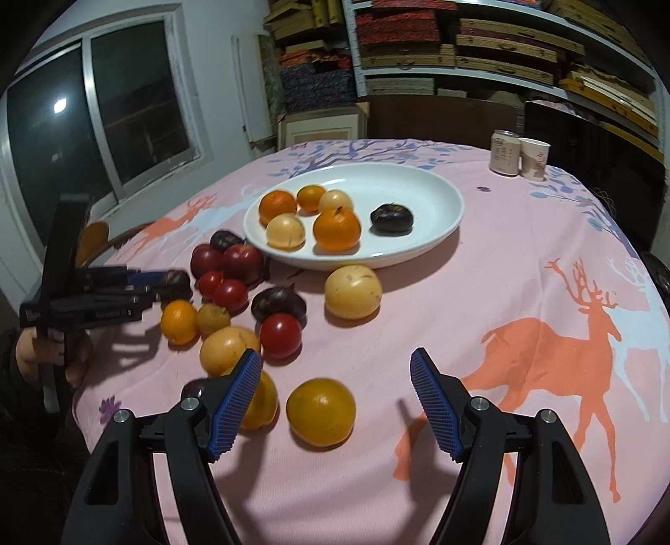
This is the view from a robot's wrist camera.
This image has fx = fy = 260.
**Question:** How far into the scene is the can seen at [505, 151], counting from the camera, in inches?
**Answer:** 14.8 in

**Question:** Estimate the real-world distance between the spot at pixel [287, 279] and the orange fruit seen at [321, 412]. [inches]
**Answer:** 5.8 in

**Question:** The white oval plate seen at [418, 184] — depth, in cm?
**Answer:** 32.8 cm

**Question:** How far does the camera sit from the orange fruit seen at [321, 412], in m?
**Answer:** 0.112 m

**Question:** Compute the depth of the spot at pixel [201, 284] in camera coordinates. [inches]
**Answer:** 8.6 in

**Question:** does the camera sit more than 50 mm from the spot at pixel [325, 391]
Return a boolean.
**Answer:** true

